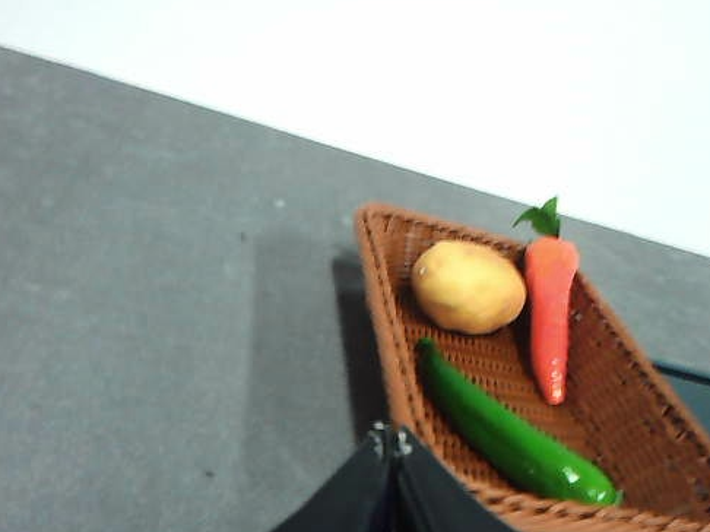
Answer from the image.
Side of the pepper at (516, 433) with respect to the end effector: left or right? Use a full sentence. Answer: The pepper at (516, 433) lies to the gripper's right.
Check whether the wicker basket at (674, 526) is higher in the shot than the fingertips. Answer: No.
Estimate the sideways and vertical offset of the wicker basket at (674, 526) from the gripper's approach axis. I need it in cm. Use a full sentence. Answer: The sideways and vertical offset from the gripper's axis to the wicker basket at (674, 526) is 12.9 centimeters to the right and 12.7 centimeters down.
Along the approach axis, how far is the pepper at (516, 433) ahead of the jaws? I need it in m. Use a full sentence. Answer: Measured along the approach axis, the fingertips are short of the pepper at (516, 433) by 0.200 meters.
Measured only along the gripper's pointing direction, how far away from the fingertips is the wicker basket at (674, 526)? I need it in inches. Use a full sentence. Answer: Depth-wise, along the approach, the wicker basket at (674, 526) lies in front of the fingers by 5.5 inches.
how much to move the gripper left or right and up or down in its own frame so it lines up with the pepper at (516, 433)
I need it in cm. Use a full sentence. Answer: The sideways and vertical offset from the gripper's axis to the pepper at (516, 433) is 6.7 centimeters to the right and 11.4 centimeters down.
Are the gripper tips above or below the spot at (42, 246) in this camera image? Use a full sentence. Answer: The gripper tips appear below the spot at (42, 246) in the camera image.
